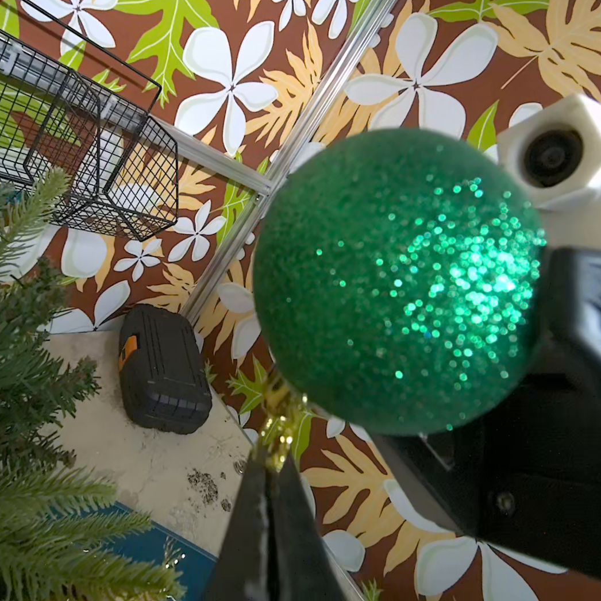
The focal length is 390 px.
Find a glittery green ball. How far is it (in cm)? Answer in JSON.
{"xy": [399, 248], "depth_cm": 5.8}
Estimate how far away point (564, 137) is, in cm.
13.6
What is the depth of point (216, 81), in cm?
62.1
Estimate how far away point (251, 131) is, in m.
0.741
